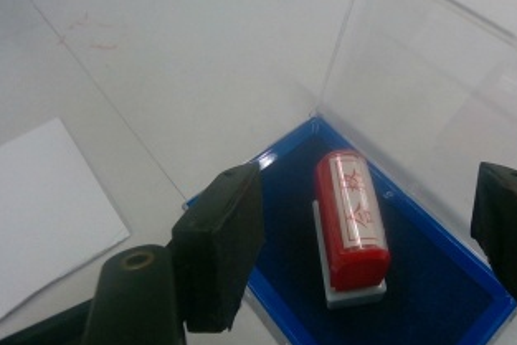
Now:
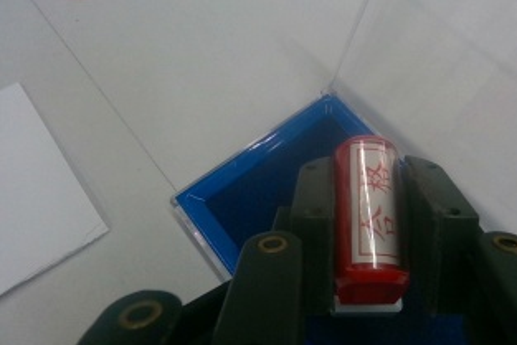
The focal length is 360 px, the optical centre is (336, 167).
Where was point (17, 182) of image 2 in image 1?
[55, 197]
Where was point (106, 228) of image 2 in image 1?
[128, 233]
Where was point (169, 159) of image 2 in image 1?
[181, 175]
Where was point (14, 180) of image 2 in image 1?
[52, 196]
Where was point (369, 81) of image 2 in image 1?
[352, 106]
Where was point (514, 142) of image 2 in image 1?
[480, 152]
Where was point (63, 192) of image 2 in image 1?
[93, 204]
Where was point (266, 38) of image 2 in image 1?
[264, 74]
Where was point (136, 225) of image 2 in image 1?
[152, 230]
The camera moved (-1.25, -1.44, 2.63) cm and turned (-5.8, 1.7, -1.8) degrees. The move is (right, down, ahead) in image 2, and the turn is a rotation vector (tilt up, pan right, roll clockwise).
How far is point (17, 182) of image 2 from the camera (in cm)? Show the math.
Same point in image 1: (55, 197)
Lens distortion: small
With the camera's turn undone = (55, 197) rotated by (5.8, -1.7, 1.8) degrees = (38, 152)
Disparity in y = 152 − 182 = -30 px
Pixels from centre = 152 − 167 = -15 px
Depth = (focal length × move down − pixels from centre × move ahead) ÷ disparity = (360 × (-1.44) − (-15) × 2.63) ÷ (-30) = (-518.4 − (-39.45)) ÷ (-30) = -478.95 ÷ (-30) = 16.0 cm
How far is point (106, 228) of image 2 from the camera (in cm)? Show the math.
Same point in image 1: (128, 233)
Lens distortion: small
With the camera's turn undone = (128, 233) rotated by (5.8, -1.7, 1.8) degrees = (115, 190)
Disparity in y = 190 − 228 = -38 px
Pixels from centre = 190 − 167 = 23 px
Depth = (focal length × move down − pixels from centre × move ahead) ÷ disparity = (360 × (-1.44) − 23 × 2.63) ÷ (-38) = (-518.4 − 60.49) ÷ (-38) = -578.89 ÷ (-38) = 15.2 cm
